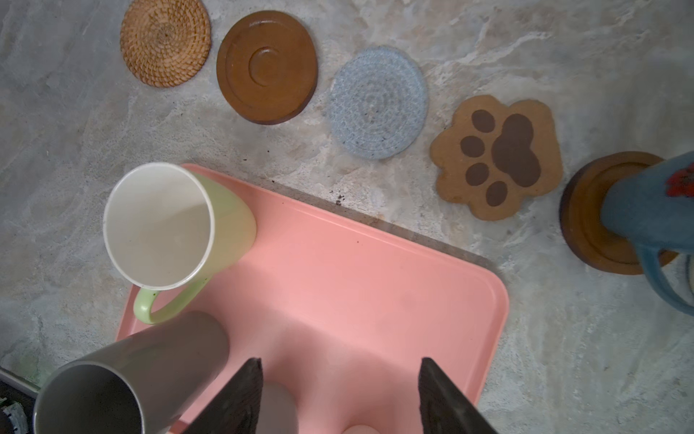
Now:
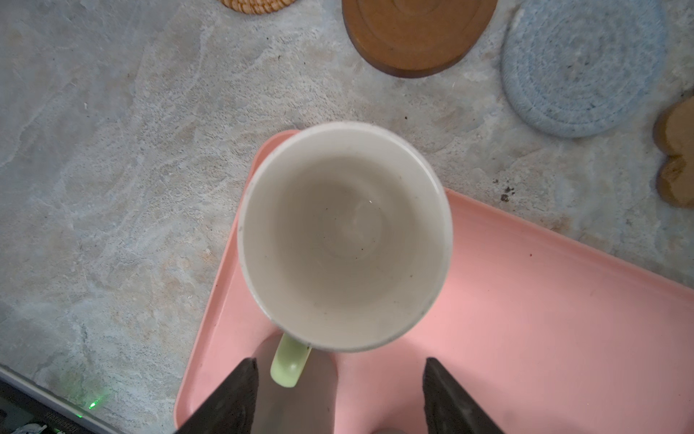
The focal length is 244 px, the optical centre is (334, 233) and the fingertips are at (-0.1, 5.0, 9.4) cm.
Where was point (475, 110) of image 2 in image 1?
[313, 144]
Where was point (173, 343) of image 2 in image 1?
[108, 326]
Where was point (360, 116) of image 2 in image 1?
[238, 151]
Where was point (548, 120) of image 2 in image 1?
[357, 148]
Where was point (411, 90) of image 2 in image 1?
[270, 132]
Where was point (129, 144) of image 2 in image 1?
[78, 178]
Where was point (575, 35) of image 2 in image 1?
[368, 94]
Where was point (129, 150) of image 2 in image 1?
[77, 183]
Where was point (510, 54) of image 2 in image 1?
[329, 107]
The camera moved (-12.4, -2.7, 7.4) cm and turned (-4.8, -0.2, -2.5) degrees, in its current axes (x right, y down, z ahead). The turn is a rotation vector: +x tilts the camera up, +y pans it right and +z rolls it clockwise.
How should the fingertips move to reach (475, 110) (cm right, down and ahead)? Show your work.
Match in image 1: (313, 144)
Lens distortion: small
Without the rotation = (313, 144) rotated by (4.8, 0.2, 2.5) degrees = (318, 119)
Shift in x = 318 - 475 = -157 px
Pixels from centre = 318 - 334 = -16 px
Depth = (focal length · move right - pixels from centre · move ahead) / shift = (244 · (-12.4) - (-16) · 7.4) / (-157) = (-3025.6 - (-118.4)) / (-157) = -2907.2 / (-157) = 18.5 cm
Right of the camera ≈ 10.7 cm
Down from the camera ≈ -8.7 cm
From the fingertips = (right, down, depth) - fingertips = (10.7, -8.7, 18.5) - (-0.1, 5.0, 9.4) = (10.8, -13.7, 9.1) cm
Between the fingers? no
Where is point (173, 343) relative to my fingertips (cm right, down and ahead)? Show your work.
Match in image 1: (108, 326)
Lens distortion: small
Without the rotation = (108, 326) rotated by (4.8, 0.2, 2.5) degrees = (112, 294)
Shift in x = 112 - 173 = -61 px
Pixels from centre = 112 - 334 = -222 px
Depth = (focal length · move right - pixels from centre · move ahead) / shift = (244 · (-12.4) - (-222) · 7.4) / (-61) = (-3025.6 - (-1642.8)) / (-61) = -1382.8 / (-61) = 22.7 cm
Right of the camera ≈ -14.9 cm
Down from the camera ≈ 9.5 cm
From the fingertips = (right, down, depth) - fingertips = (-14.9, 9.5, 22.7) - (-0.1, 5.0, 9.4) = (-14.8, 4.5, 13.3) cm
Between the fingers? no
